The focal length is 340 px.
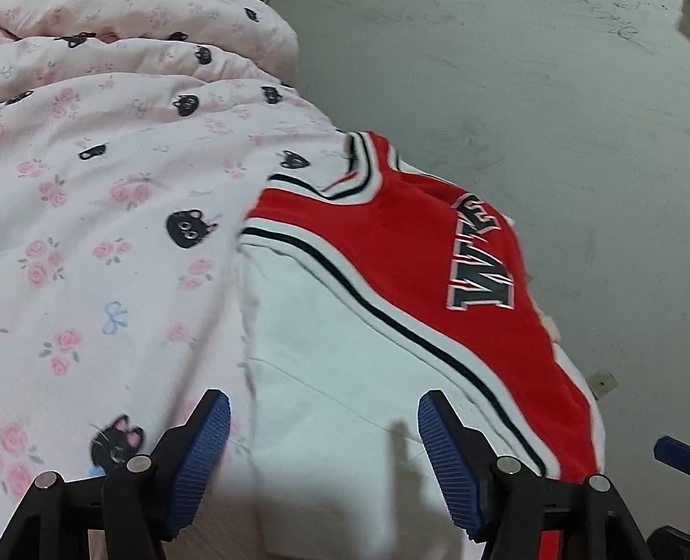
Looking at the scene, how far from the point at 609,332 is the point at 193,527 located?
3.608ft

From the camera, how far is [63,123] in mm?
170

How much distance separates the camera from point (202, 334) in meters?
0.13

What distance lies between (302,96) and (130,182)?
142.6 centimetres

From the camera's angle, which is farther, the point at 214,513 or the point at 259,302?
the point at 259,302

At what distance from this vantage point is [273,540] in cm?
8.7

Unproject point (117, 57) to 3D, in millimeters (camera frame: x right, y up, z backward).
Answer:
(-199, 211, -210)

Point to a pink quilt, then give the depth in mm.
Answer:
(40, 244), 121 mm

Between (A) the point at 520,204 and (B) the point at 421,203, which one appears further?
(A) the point at 520,204

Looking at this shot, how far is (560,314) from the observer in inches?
35.12

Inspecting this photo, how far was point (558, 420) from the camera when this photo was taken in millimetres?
155

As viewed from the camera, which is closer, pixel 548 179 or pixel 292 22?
pixel 548 179

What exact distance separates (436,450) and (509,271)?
0.477ft

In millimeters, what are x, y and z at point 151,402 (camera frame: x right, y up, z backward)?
(-70, -43, -103)

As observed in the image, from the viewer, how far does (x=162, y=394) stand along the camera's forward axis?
10.7 cm

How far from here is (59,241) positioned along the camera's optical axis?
128 mm

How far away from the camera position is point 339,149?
326mm

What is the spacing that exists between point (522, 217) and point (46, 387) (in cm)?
107.9
